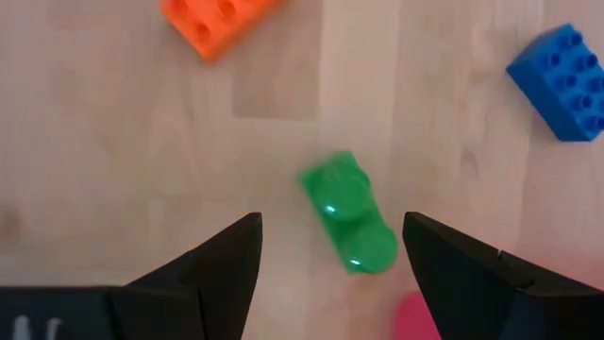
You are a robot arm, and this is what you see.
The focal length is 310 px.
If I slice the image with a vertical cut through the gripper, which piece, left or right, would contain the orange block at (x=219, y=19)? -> left
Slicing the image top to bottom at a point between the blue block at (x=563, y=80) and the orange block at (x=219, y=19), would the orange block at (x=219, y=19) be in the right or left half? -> left
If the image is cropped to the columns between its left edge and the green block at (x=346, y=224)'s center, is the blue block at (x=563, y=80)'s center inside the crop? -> no
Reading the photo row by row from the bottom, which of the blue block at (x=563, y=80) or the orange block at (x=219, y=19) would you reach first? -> the blue block
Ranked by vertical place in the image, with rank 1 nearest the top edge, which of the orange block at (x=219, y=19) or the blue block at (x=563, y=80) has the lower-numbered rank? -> the orange block
